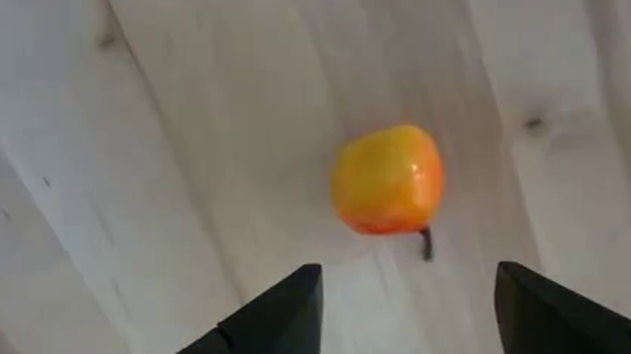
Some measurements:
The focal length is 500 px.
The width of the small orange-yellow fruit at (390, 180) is 29 mm.
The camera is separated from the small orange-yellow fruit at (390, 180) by 122 mm.
